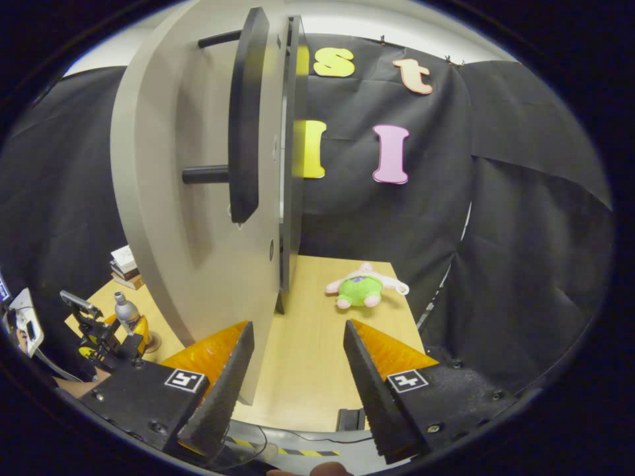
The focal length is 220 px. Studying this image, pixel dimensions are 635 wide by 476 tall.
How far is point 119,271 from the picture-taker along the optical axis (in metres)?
0.473

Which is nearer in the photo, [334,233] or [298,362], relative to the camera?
[298,362]

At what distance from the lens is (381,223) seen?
882mm

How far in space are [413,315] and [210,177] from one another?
131.3 cm

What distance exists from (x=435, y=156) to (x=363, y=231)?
0.503m

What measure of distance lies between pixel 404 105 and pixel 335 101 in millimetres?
297

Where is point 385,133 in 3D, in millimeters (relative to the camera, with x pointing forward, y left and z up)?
(734, -287, 477)

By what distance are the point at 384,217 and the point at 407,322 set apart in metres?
0.510

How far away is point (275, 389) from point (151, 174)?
0.463 metres

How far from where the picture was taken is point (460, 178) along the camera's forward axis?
75.2cm

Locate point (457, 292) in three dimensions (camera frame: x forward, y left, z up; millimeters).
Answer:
(859, -707, -298)

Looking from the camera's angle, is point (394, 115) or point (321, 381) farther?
point (394, 115)

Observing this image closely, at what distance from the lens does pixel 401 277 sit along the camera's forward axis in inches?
38.76

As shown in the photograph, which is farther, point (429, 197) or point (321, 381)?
point (429, 197)

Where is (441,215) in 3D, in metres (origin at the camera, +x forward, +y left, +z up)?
(0.833, -0.561, 0.118)

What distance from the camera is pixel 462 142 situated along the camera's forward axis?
27.00 inches

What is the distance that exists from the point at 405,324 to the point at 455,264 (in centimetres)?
59.7

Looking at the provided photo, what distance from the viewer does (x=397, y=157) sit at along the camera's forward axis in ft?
2.513

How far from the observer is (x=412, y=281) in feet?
3.253

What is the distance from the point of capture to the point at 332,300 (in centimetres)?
60.0

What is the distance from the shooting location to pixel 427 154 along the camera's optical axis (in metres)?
0.742
